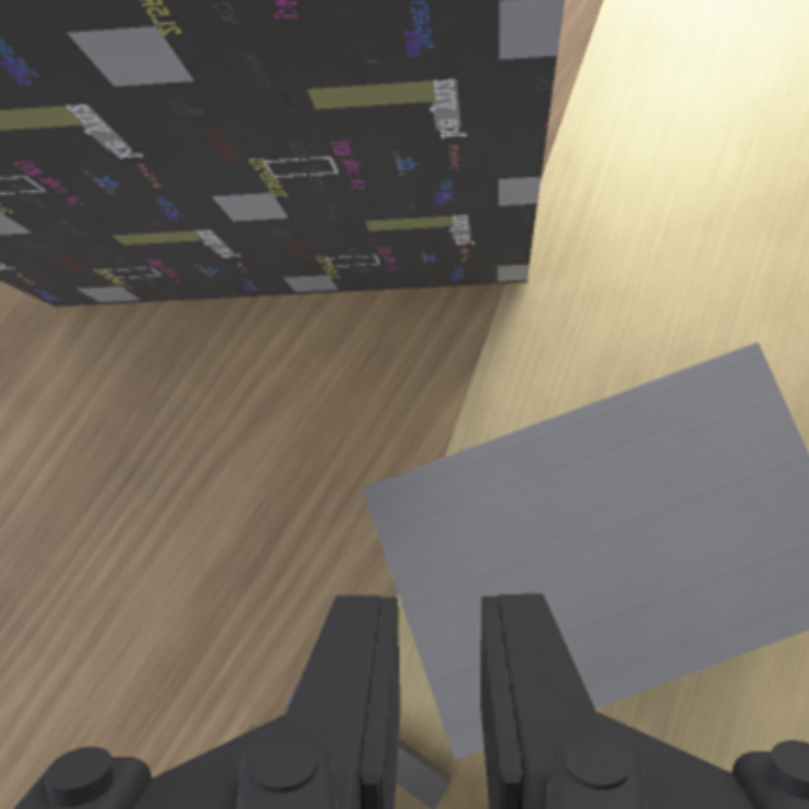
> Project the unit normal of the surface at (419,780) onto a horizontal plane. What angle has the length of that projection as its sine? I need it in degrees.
approximately 0°
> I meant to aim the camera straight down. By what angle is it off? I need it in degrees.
approximately 10°
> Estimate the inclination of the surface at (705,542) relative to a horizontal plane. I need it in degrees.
approximately 0°
